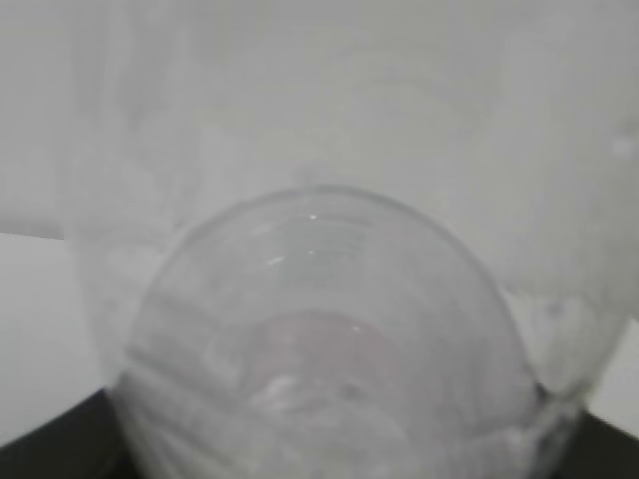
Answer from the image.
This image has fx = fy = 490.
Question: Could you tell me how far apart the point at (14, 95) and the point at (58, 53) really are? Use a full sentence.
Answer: The actual distance between the point at (14, 95) and the point at (58, 53) is close to 4.8 cm.

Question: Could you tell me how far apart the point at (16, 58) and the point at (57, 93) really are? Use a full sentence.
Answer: The actual distance between the point at (16, 58) and the point at (57, 93) is close to 3.1 cm.

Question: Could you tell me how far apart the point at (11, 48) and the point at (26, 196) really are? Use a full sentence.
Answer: The actual distance between the point at (11, 48) and the point at (26, 196) is close to 11.3 cm.

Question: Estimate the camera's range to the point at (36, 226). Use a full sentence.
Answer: The estimated depth of the point at (36, 226) from the camera is 38.9 cm.

